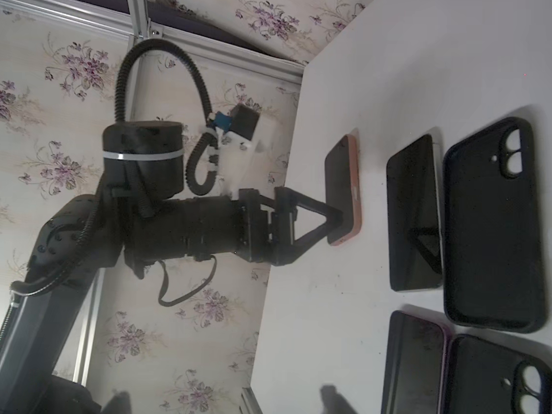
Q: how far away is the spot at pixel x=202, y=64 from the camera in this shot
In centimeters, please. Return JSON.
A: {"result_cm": 77.5}
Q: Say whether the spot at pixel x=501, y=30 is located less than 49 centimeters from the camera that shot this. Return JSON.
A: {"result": true}
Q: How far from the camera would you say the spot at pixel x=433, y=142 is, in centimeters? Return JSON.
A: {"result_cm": 36.3}
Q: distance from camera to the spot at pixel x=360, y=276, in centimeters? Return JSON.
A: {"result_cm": 44.7}
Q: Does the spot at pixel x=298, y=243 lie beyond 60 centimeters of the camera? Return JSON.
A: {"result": false}
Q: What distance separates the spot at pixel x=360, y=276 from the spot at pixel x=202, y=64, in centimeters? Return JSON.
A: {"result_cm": 58.8}
